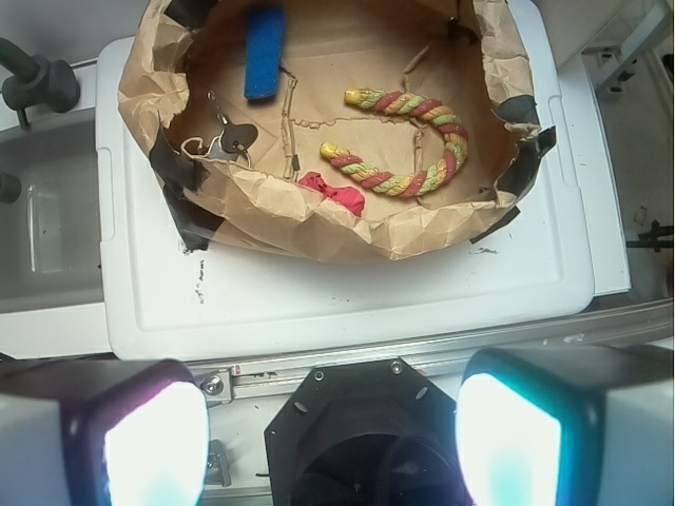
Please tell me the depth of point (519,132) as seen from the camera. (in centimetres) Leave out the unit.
18.4
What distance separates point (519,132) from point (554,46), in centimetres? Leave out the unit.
19.1
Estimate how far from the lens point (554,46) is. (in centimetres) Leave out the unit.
29.0
